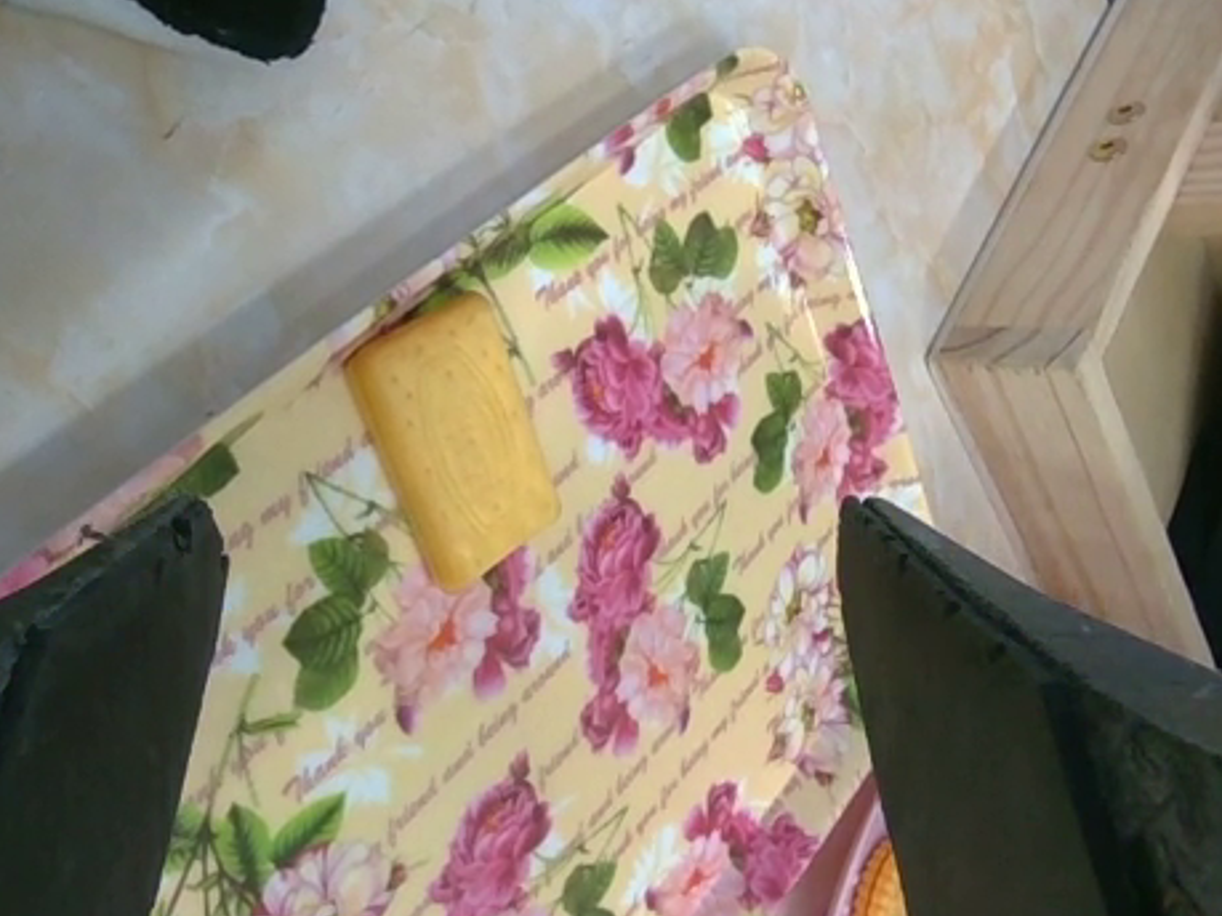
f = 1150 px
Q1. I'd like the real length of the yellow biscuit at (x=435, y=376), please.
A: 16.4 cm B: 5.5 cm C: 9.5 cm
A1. B: 5.5 cm

